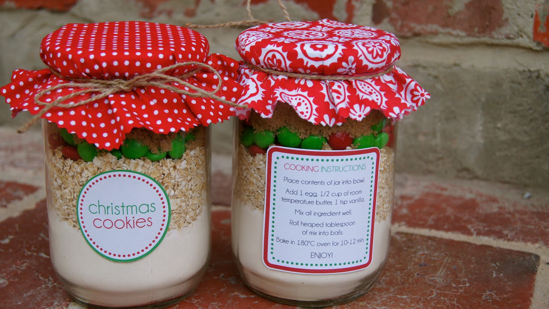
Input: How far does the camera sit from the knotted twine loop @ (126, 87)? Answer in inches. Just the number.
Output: 18.5
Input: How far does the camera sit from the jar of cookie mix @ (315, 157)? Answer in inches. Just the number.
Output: 19.5
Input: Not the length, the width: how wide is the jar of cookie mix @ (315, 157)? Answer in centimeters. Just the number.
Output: 9.4
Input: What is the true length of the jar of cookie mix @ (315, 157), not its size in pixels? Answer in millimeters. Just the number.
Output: 170
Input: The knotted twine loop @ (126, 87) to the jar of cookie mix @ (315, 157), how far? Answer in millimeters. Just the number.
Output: 116
